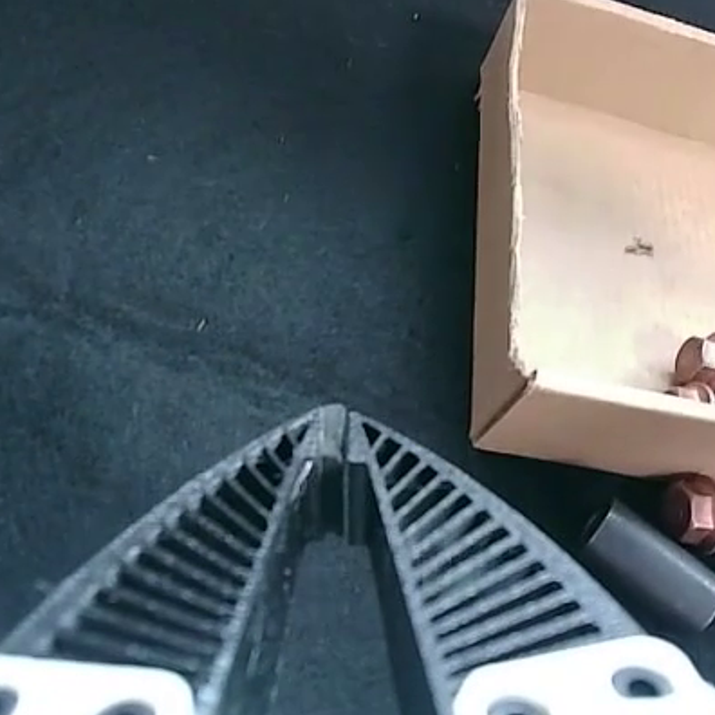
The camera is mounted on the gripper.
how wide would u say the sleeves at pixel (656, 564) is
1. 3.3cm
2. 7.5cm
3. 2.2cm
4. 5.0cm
3.
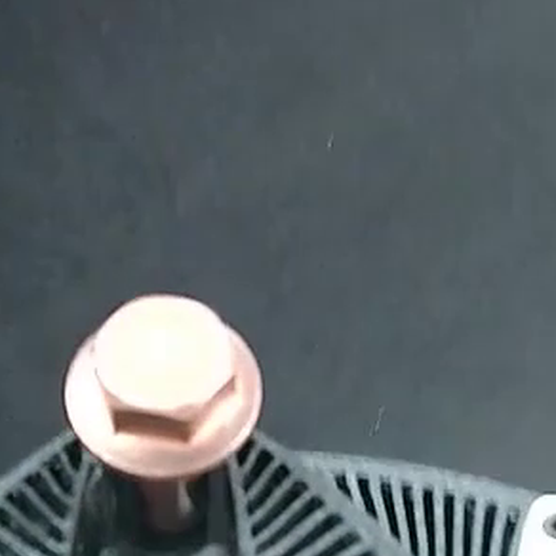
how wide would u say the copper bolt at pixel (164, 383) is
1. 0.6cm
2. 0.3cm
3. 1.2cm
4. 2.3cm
4.
